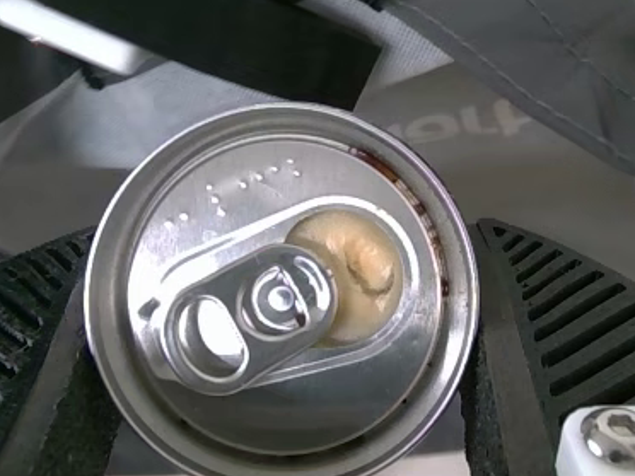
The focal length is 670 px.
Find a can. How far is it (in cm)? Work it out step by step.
Pixel: (282, 290)
Edges: (108, 387), (456, 213)
Apparent span = √((456 − 108)² + (387 − 213)²) = 389 px
Actual span ≈ 5.3 cm
Depth = focal length × actual span ÷ apparent span = 670 × 5.3 ÷ 389 = 9.1 cm
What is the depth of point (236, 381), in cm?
8.9
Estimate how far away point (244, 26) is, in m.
0.168
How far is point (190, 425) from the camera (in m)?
0.092
